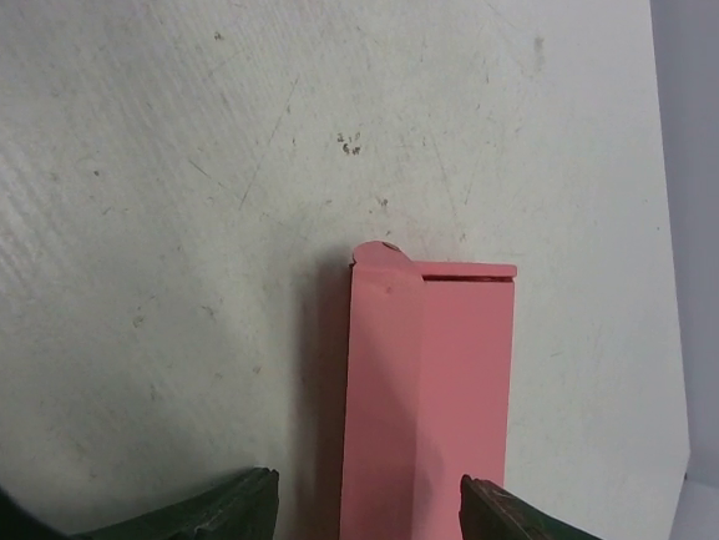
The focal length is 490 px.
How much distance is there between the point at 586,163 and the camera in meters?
0.352

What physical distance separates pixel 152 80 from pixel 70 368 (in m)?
0.072

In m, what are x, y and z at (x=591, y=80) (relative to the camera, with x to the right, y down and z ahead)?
(0.168, -0.138, 0.353)

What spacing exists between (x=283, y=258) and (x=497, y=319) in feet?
0.256

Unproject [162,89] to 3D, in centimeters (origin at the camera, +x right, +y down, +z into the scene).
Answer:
(-5.0, -4.6, 12.5)

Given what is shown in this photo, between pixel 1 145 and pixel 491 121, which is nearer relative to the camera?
pixel 1 145

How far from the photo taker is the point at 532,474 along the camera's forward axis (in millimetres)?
307

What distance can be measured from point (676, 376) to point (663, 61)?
1.257ft

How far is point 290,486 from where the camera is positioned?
0.161 metres

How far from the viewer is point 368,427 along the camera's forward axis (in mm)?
144

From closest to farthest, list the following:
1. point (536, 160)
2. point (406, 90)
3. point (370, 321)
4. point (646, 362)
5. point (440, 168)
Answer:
1. point (370, 321)
2. point (406, 90)
3. point (440, 168)
4. point (536, 160)
5. point (646, 362)

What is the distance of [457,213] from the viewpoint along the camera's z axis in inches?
9.06

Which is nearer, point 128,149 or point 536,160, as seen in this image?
point 128,149

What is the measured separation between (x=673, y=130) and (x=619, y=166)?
175 millimetres

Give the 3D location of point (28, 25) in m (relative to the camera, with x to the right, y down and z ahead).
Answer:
(-0.070, -0.051, 0.104)

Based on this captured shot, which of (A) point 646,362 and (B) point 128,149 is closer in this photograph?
(B) point 128,149

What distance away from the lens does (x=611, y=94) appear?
387 mm

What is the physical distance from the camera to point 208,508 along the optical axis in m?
0.098

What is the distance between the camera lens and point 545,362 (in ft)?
1.027

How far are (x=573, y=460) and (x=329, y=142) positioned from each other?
0.320m

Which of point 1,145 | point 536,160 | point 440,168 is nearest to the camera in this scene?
point 1,145

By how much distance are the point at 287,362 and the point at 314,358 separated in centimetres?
1.2

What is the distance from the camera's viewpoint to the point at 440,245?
21.9 centimetres
